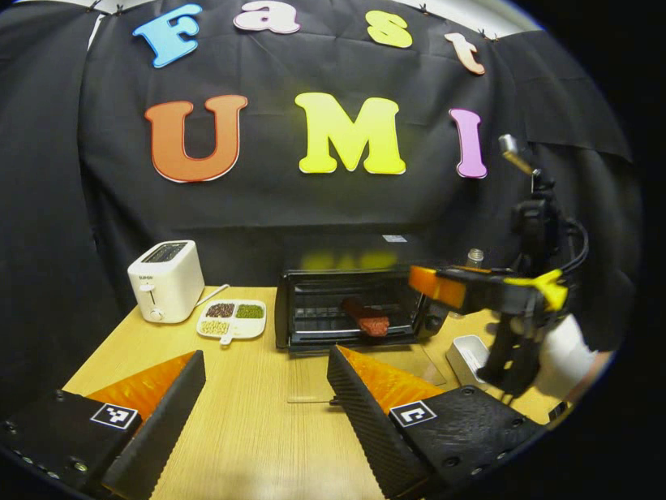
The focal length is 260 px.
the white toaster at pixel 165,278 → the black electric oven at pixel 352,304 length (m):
0.371
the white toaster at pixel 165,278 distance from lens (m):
0.408
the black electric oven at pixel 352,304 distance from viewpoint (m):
0.514
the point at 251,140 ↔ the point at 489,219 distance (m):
0.860
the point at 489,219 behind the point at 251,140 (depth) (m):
0.225
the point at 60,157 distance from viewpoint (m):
0.340
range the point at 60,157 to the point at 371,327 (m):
0.881
